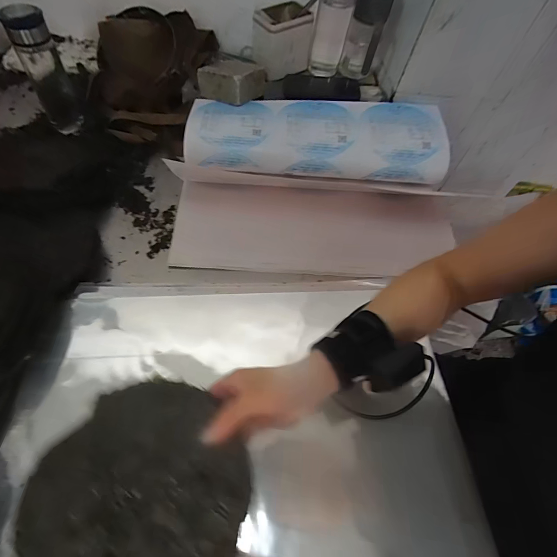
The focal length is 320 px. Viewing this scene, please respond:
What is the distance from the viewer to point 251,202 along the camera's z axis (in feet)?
1.974

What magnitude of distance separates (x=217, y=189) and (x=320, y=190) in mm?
196

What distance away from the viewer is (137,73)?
683 millimetres

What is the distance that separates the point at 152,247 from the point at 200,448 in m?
0.348

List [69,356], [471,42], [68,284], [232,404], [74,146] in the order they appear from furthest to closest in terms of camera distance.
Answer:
1. [471,42]
2. [74,146]
3. [68,284]
4. [69,356]
5. [232,404]

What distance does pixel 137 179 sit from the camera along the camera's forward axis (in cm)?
60.0

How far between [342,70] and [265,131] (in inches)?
14.44

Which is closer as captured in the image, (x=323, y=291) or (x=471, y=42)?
(x=323, y=291)

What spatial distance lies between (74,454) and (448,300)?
41.1cm

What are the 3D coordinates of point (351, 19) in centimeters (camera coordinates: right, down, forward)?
(14.9, -54.7, 73.2)

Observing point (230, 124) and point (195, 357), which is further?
point (230, 124)

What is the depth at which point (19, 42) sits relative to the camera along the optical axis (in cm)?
50.9

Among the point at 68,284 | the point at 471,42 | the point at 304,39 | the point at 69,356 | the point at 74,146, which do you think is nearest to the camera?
the point at 69,356

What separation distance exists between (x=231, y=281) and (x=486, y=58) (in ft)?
2.214

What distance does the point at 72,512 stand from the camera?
241mm

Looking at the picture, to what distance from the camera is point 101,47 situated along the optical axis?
650 millimetres

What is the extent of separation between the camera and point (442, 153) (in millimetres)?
639

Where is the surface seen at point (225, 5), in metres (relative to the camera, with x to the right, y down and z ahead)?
(-0.114, -0.553, 0.684)

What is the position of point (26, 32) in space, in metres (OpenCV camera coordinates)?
(-0.401, -0.386, 0.503)

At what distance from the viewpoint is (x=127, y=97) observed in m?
0.670

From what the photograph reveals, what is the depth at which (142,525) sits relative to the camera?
0.246 metres

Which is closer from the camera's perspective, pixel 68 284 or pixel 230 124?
pixel 68 284

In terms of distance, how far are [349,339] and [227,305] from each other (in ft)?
0.629
